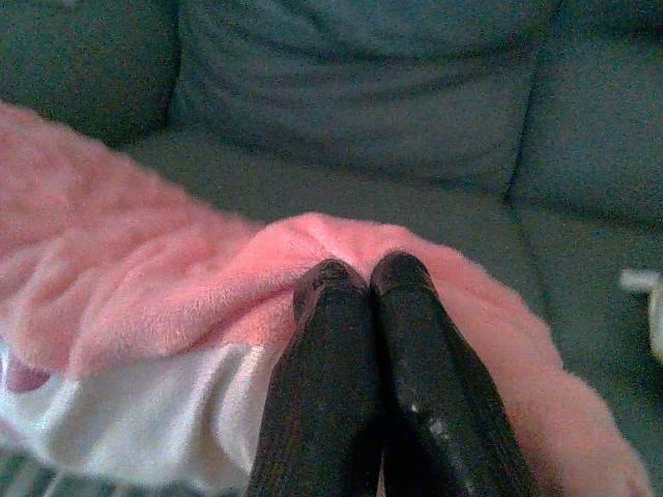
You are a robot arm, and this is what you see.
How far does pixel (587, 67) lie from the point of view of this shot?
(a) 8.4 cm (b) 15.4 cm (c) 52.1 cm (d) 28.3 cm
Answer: (c)
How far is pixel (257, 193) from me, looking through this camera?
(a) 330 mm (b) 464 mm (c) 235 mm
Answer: (b)
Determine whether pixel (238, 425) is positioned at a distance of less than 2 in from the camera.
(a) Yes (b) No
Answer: (b)
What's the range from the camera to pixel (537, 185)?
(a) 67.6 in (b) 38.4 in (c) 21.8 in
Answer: (c)
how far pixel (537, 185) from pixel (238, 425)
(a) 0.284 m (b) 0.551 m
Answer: (b)
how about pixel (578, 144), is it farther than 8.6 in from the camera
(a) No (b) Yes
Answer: (b)
